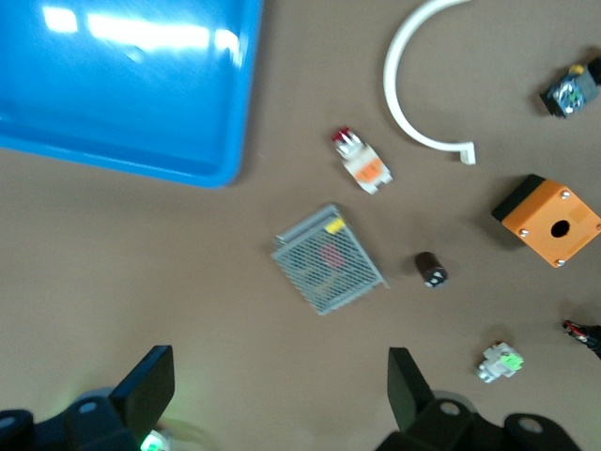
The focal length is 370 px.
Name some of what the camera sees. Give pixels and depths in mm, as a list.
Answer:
- capacitor [431, 269]: 454 mm
- metal box [329, 259]: 459 mm

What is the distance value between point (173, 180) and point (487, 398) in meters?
0.593

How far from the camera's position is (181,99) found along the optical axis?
42.4 centimetres

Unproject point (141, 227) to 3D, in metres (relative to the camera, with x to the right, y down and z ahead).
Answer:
(-0.219, -0.002, 0.490)

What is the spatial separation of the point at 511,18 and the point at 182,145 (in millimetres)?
396

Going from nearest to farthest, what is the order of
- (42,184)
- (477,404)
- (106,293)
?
1. (42,184)
2. (106,293)
3. (477,404)

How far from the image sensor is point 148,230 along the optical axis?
1.614ft

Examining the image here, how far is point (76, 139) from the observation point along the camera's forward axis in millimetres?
441

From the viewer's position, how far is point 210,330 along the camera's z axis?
0.553 metres

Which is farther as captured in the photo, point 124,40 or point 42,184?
point 42,184

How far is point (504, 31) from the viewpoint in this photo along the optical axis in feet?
1.292

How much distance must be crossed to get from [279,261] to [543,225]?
311mm

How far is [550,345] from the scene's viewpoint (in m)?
0.553

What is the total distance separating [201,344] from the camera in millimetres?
564

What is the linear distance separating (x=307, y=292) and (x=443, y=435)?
1.275ft

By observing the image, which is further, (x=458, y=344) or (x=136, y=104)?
(x=458, y=344)

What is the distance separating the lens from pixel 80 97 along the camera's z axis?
42.6 cm

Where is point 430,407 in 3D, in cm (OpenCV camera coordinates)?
(3.7, 5.2, 10.7)
